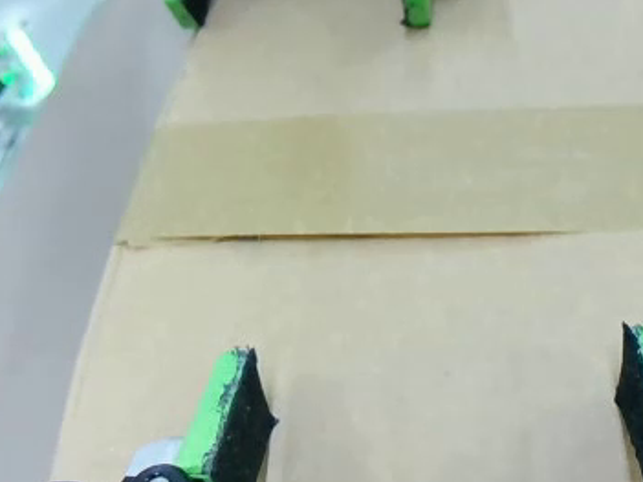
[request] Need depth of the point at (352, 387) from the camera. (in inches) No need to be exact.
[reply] 6
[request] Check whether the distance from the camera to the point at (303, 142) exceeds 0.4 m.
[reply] no
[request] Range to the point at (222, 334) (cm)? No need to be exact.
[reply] 17
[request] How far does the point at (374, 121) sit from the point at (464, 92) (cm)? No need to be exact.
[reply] 3
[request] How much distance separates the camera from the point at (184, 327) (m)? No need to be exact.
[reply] 0.17
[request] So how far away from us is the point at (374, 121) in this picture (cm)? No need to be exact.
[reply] 20
